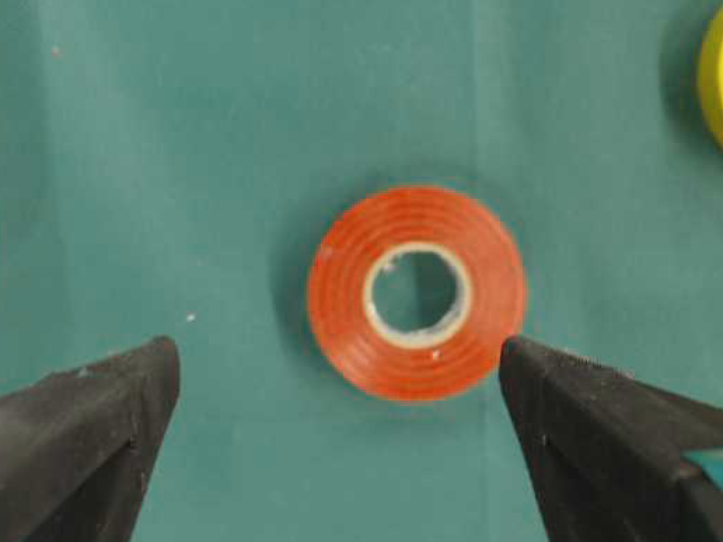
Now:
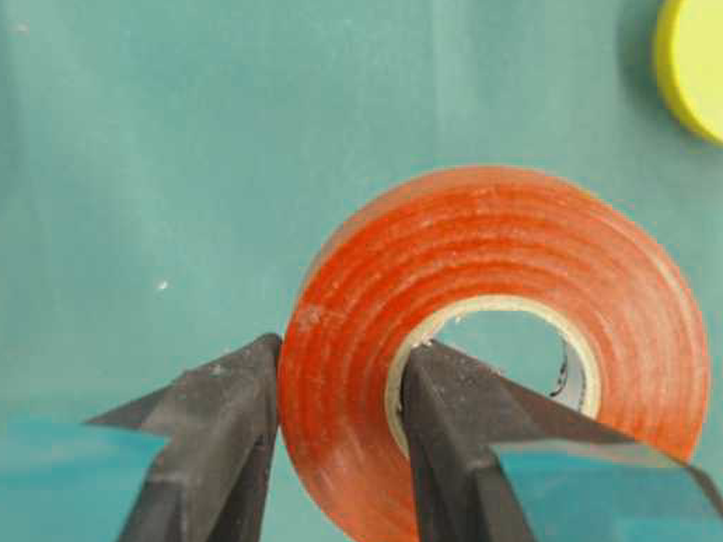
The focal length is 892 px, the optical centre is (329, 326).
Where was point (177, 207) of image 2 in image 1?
[206, 234]
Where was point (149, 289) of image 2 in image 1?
[175, 318]
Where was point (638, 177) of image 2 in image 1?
[683, 208]
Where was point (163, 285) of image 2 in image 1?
[189, 317]
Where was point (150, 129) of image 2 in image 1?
[181, 153]
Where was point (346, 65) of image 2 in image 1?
[384, 90]
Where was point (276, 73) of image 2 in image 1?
[312, 98]
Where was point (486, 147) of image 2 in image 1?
[527, 176]
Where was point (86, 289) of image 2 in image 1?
[109, 317]
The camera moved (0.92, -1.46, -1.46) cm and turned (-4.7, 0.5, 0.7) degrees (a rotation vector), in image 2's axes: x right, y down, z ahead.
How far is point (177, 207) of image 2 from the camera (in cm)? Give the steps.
Match in image 1: (206, 234)
Lens distortion: small
Corrected for the turn = (206, 234) rotated by (4.7, -0.5, -0.7) degrees = (195, 161)
Disparity in y = 161 − 207 = -46 px
Pixels from centre = 161 − 326 = -165 px
Depth = (focal length × move down − pixels from centre × move ahead) ÷ disparity = (892 × (-1.46) − (-165) × (-1.46)) ÷ (-46) = (-1302.32 − 240.9) ÷ (-46) = -1543.22 ÷ (-46) = 33.5 cm
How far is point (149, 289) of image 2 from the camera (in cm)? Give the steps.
Match in image 1: (175, 318)
Lens distortion: small
Corrected for the turn = (175, 318) rotated by (4.7, -0.5, -0.7) degrees = (166, 246)
Disparity in y = 246 − 289 = -43 px
Pixels from centre = 246 − 326 = -80 px
Depth = (focal length × move down − pixels from centre × move ahead) ÷ disparity = (892 × (-1.46) − (-80) × (-1.46)) ÷ (-43) = (-1302.32 − 116.8) ÷ (-43) = -1419.12 ÷ (-43) = 33.0 cm
